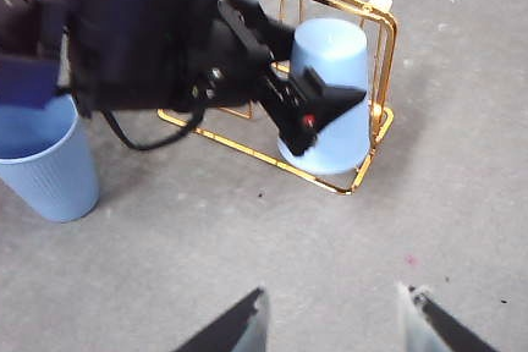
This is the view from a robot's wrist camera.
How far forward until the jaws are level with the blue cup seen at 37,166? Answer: ~28.6 cm
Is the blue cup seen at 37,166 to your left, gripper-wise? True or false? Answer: True
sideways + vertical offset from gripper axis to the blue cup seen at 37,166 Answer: 23.3 cm left / 6.0 cm down
